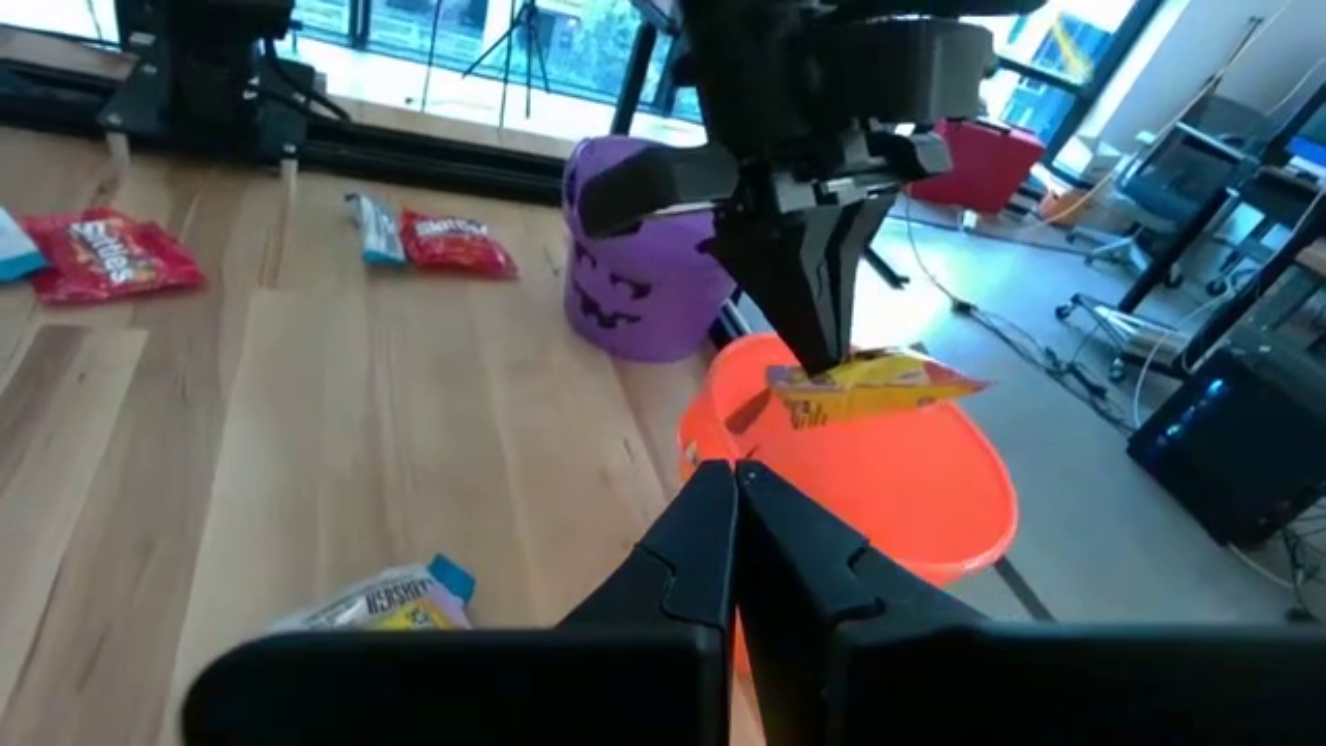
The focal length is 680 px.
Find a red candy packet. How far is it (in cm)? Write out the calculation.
Location: (448, 241)
Edges: (403, 236), (506, 252)
Size in the image = √((506 - 403)² + (252 - 236)²) = 104 px
Actual size ≈ 7.4 cm
Depth = focal length × actual size / size in the image = 680 × 7.4 / 104 = 48.4 cm
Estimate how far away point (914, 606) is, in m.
0.062
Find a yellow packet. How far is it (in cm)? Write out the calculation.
Location: (891, 380)
Edges: (780, 398), (954, 369)
Size in the image = √((954 - 780)² + (398 - 369)²) = 176 px
Actual size ≈ 6.6 cm
Depth = focal length × actual size / size in the image = 680 × 6.6 / 176 = 25.5 cm
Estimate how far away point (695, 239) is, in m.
0.415
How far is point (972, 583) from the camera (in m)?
1.675
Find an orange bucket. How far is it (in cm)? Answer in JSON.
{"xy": [904, 473], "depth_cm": 35.2}
